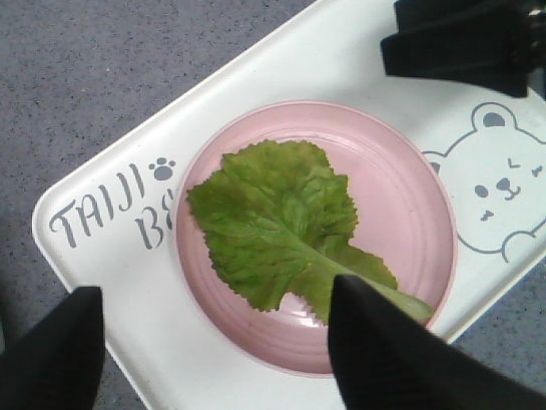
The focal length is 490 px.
How far forward along the gripper's pointing direction does the round pink plate sit relative to the gripper's fingertips? Roughly is fine. Say it as you would aloud.
Answer: Twenty-four centimetres
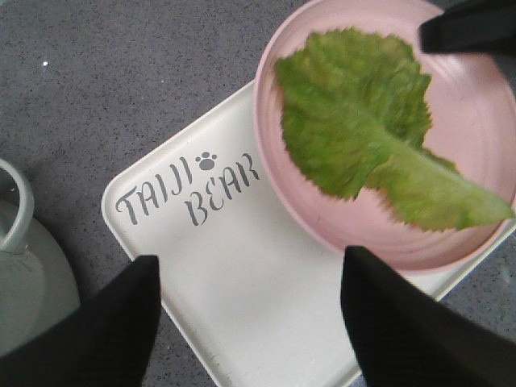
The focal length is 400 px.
How far forward along the gripper's pointing direction does the tray sit relative to the gripper's fingertips? Roughly is fine. Say it as you would aloud.
Answer: Nineteen centimetres
